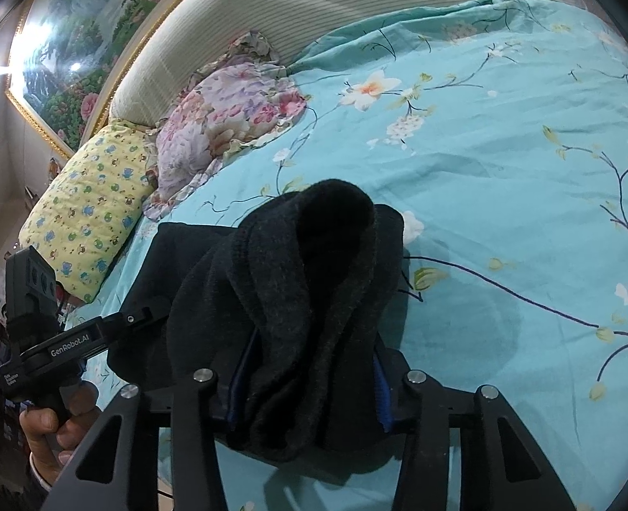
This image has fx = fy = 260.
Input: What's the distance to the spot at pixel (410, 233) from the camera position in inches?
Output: 6.3
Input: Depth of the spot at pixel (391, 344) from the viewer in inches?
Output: 5.0
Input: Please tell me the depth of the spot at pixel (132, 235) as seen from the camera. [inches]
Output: 23.2
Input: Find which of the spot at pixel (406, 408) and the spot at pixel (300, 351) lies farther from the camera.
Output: spot at pixel (300, 351)
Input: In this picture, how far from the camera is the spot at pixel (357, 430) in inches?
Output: 3.3
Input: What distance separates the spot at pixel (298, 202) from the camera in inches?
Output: 3.8
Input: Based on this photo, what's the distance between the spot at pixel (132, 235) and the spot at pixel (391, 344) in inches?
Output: 28.6
